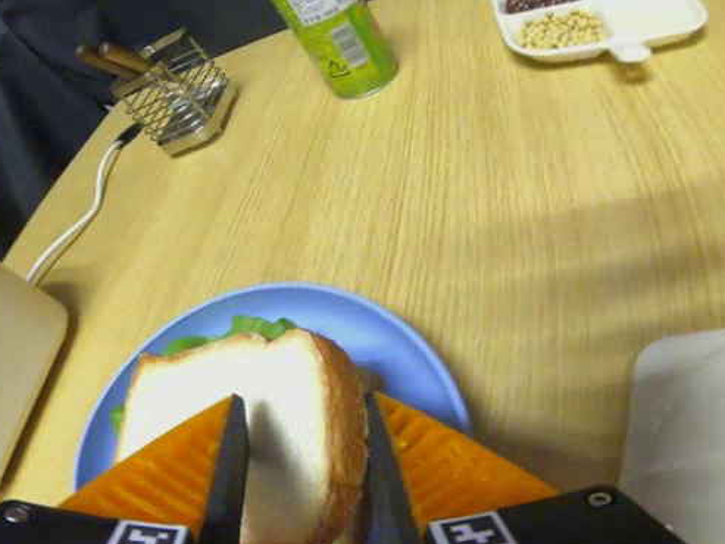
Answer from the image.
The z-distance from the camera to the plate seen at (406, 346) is 19.3 centimeters.
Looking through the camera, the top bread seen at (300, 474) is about 12.5 centimeters away.
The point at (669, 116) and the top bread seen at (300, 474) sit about 26.5 centimeters from each other.
